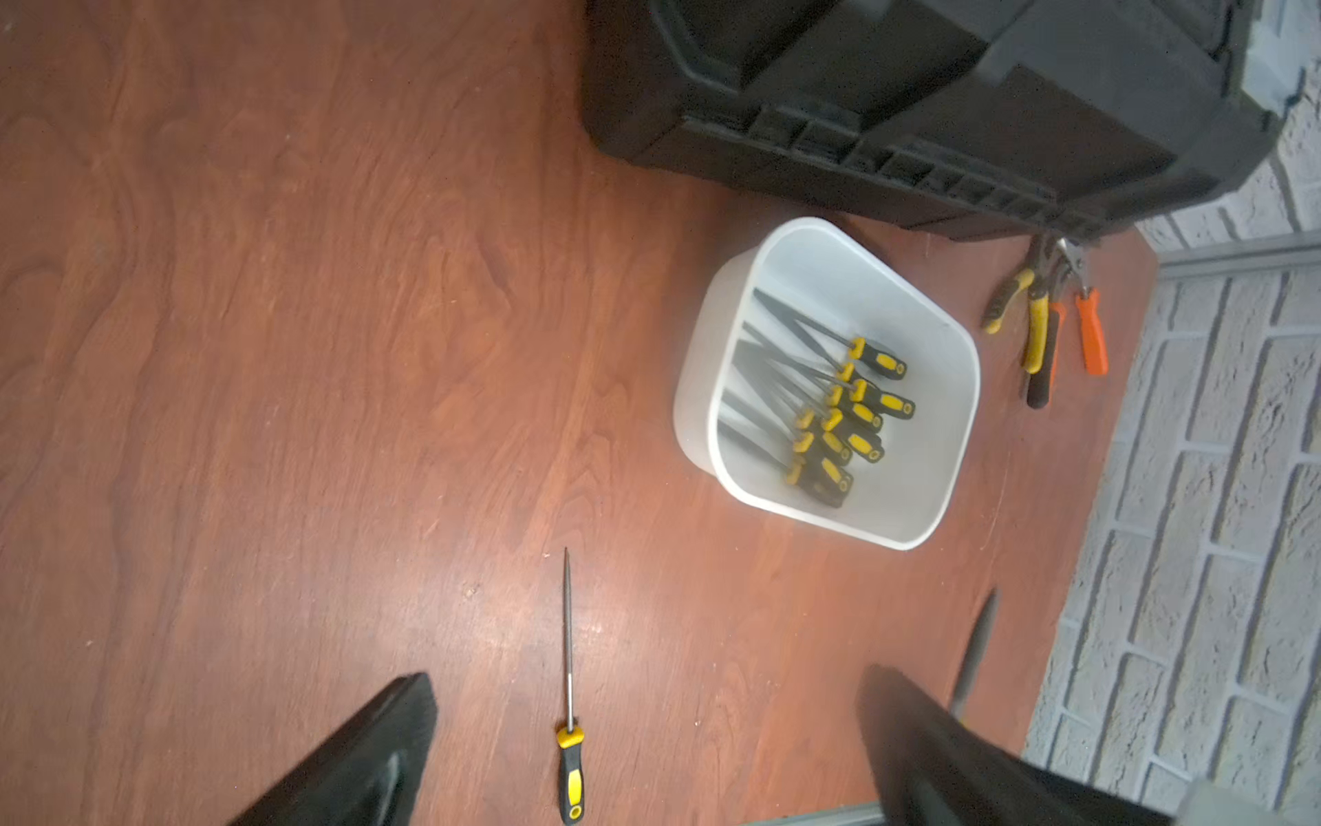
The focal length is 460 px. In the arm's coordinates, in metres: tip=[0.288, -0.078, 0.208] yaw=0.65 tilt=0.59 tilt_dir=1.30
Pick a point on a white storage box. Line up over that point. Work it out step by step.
White storage box: pixel (809, 265)
Going straight down, the gripper lands at: (490, 478)
Gap right in the image ~ 0.211 m
Gap up in the image ~ 0.124 m
Image right, in the arm's axes = (cos(yaw), sin(yaw)) = (cos(0.65), sin(0.65)) = (0.796, 0.605)
Image up, in the arm's axes = (-sin(yaw), cos(yaw)) = (-0.605, 0.796)
Move = gap right * image right + gap up * image up = 0.211 * (0.796, 0.605) + 0.124 * (-0.605, 0.796) = (0.093, 0.226) m
Goal = tip + move = (0.288, -0.078) + (0.093, 0.226) = (0.381, 0.148) m
Length of the move = sqrt(0.093**2 + 0.226**2) = 0.244 m
Lined up already (within 0.02 m)? 0.244 >= 0.02, so no
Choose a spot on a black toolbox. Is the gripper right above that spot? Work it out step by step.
Black toolbox: pixel (1149, 127)
Going straight down, the gripper lands at: (490, 478)
Gap right in the image ~ 0.288 m
Gap up in the image ~ 0.168 m
Image right, in the arm's axes = (cos(yaw), sin(yaw)) = (cos(0.65), sin(0.65)) = (0.796, 0.605)
Image up, in the arm's axes = (-sin(yaw), cos(yaw)) = (-0.605, 0.796)
Move = gap right * image right + gap up * image up = 0.288 * (0.796, 0.605) + 0.168 * (-0.605, 0.796) = (0.128, 0.308) m
Goal = tip + move = (0.288, -0.078) + (0.128, 0.308) = (0.416, 0.230) m
Length of the move = sqrt(0.128**2 + 0.308**2) = 0.334 m
Lined up (within 0.02 m)? 0.334 >= 0.02, so no
